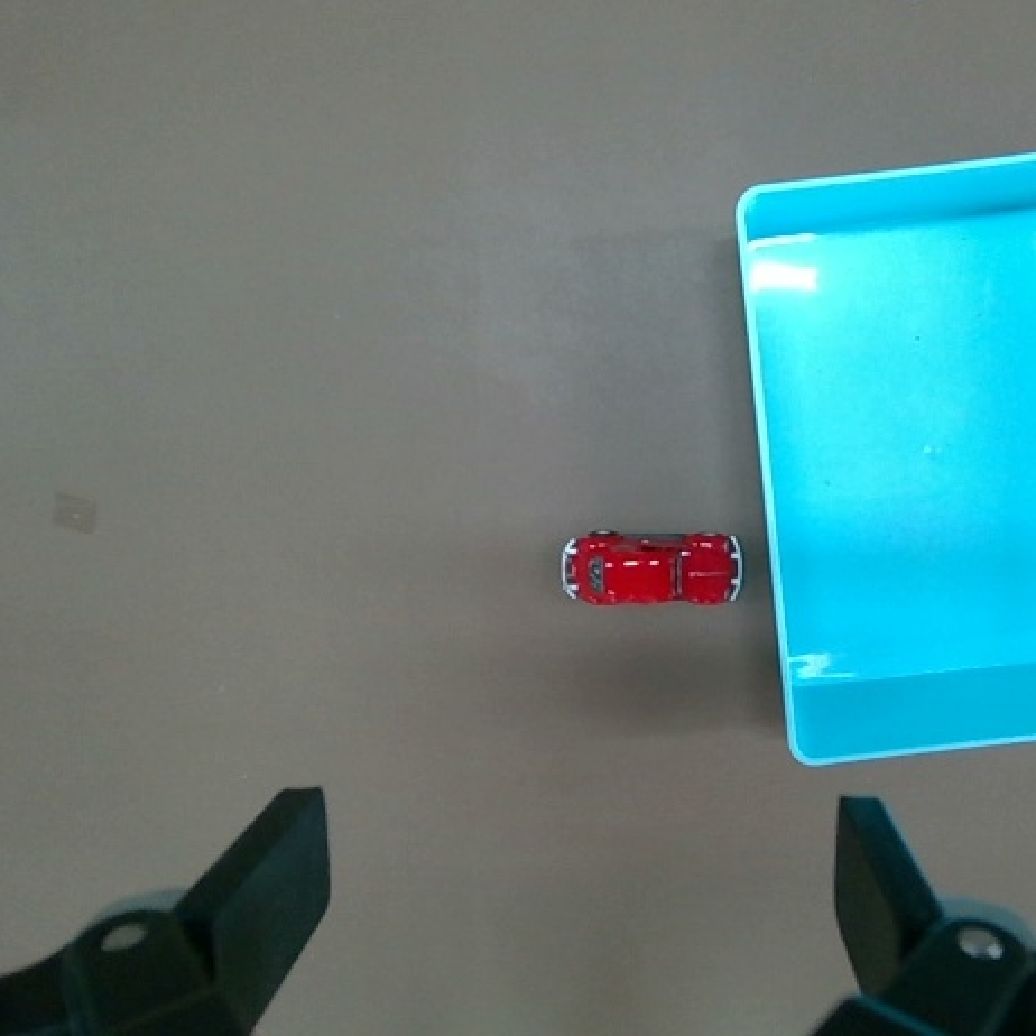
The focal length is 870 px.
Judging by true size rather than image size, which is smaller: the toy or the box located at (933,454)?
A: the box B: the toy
B

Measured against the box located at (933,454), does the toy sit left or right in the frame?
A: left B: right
A

